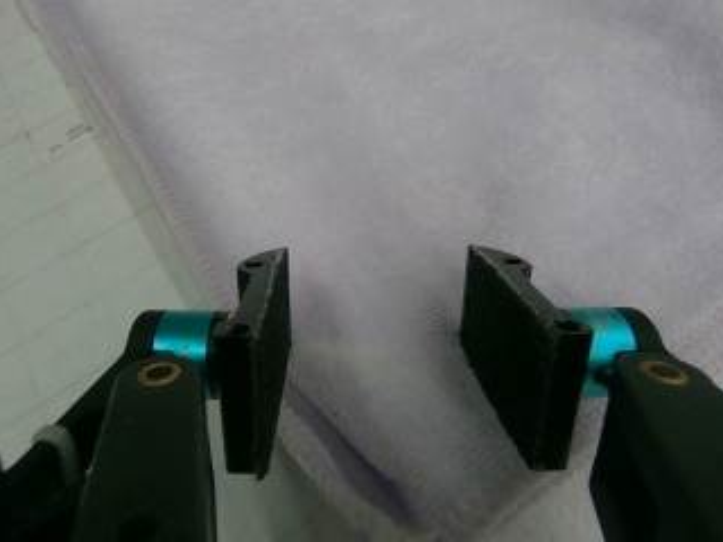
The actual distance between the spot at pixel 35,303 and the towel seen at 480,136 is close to 14cm.
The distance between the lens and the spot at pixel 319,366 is 11cm.
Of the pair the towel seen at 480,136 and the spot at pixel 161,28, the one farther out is the spot at pixel 161,28.
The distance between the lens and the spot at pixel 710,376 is 12cm.
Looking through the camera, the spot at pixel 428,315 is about 12cm away.
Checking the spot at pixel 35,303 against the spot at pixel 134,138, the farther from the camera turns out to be the spot at pixel 134,138.
